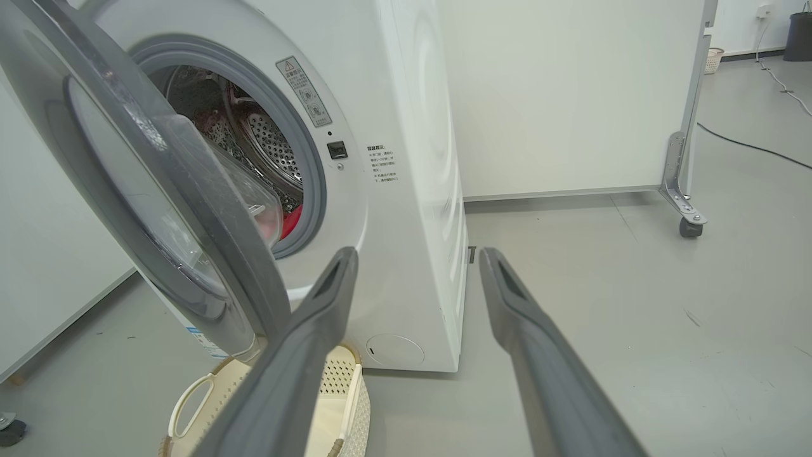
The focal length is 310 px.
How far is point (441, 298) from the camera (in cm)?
49.6
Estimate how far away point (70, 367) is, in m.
0.889
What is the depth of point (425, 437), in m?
0.542
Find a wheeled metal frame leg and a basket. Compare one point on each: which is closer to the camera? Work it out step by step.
Wheeled metal frame leg: pixel (692, 223), depth: about 78.3 cm
Basket: pixel (337, 392), depth: about 63.2 cm
Comparison: 63.2 < 78.3
Closer to the camera: basket
